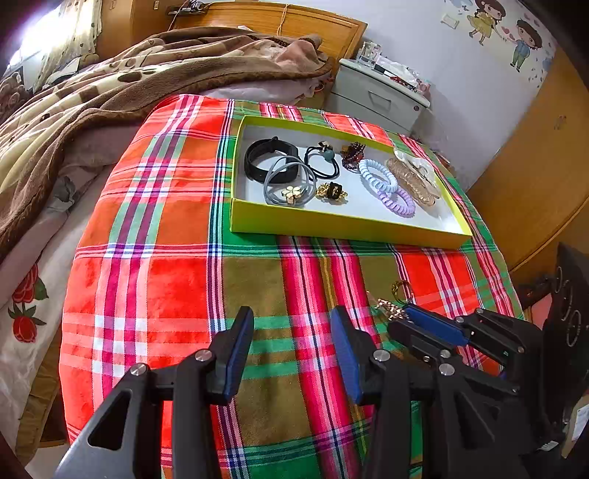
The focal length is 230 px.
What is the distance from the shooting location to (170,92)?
0.32m

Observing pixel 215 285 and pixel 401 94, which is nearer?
pixel 215 285

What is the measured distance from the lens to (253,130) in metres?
0.24

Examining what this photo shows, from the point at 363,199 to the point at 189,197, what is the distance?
0.17 m

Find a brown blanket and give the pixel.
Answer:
[110,84]

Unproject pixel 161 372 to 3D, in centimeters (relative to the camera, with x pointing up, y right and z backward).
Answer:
(-4.7, -5.1, -6.9)

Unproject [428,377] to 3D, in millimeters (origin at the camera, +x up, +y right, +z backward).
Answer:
(-48, 53, -66)

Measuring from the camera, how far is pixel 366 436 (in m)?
0.11

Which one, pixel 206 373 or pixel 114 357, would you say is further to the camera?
pixel 114 357

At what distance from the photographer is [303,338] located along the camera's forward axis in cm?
14.0

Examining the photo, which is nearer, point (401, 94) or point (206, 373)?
point (206, 373)

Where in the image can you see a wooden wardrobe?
(533,165)

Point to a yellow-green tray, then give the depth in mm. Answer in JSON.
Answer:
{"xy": [331, 224], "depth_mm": 172}

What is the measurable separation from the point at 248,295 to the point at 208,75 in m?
0.52

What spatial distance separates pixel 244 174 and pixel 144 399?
0.20 meters

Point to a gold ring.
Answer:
[401, 287]

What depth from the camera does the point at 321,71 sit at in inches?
23.18

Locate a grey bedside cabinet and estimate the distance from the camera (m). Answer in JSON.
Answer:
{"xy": [379, 92], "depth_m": 0.681}

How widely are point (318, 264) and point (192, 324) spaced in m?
0.10

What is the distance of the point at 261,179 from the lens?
0.660ft

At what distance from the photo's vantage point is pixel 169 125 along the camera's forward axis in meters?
0.23

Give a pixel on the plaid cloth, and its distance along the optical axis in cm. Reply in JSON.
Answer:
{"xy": [165, 280], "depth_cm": 13.3}

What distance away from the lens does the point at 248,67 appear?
0.44 m
